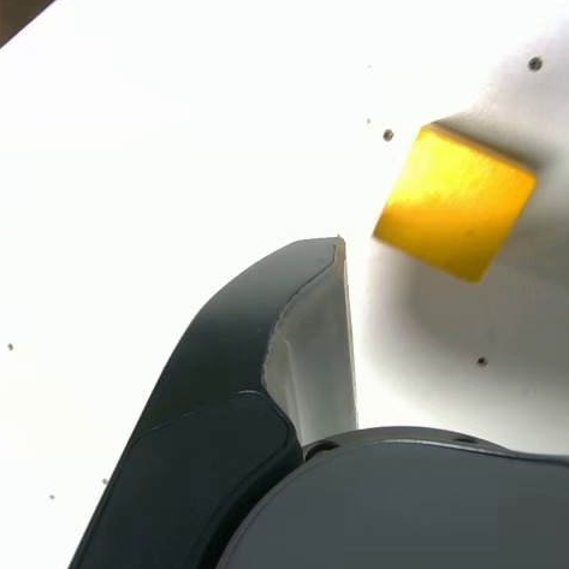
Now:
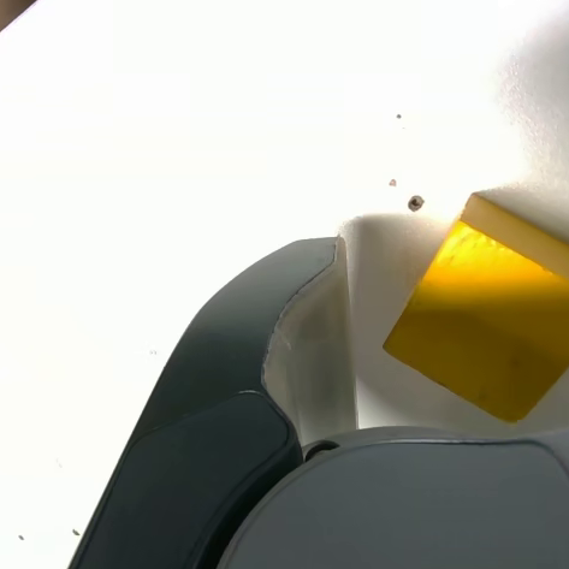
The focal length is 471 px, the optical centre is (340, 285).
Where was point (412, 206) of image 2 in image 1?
[385, 138]
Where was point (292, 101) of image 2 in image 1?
[284, 60]
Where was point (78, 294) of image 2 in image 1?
[99, 249]
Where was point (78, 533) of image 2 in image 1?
[103, 483]
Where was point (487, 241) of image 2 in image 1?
[443, 139]
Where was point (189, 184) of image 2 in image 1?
[199, 138]
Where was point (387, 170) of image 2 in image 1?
[364, 109]
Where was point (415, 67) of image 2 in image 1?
[380, 25]
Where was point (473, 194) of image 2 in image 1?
[431, 122]
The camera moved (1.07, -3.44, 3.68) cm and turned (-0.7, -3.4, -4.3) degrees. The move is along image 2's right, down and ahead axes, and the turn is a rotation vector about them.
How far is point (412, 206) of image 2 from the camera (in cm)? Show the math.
Same point in image 1: (385, 138)
Lens distortion: small
With the camera's turn undone = (385, 138) rotated by (0.7, 3.4, 4.3) degrees = (425, 135)
Disparity in y = 135 - 206 = -71 px
Pixels from centre = 135 - 285 = -150 px
Depth = (focal length × move down - pixels from centre × move ahead) / disparity = (471 × (-3.44) - (-150) × 3.68) / (-71) = (-1620.24 - (-552)) / (-71) = -1068.24 / (-71) = 15.0 cm
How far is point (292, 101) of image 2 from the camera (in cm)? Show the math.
Same point in image 1: (284, 60)
Lens distortion: small
With the camera's turn undone = (284, 60) rotated by (0.7, 3.4, 4.3) degrees = (329, 51)
Disparity in y = 51 - 101 = -50 px
Pixels from centre = 51 - 285 = -234 px
Depth = (focal length × move down - pixels from centre × move ahead) / disparity = (471 × (-3.44) - (-234) × 3.68) / (-50) = (-1620.24 - (-861.12)) / (-50) = -759.12 / (-50) = 15.2 cm
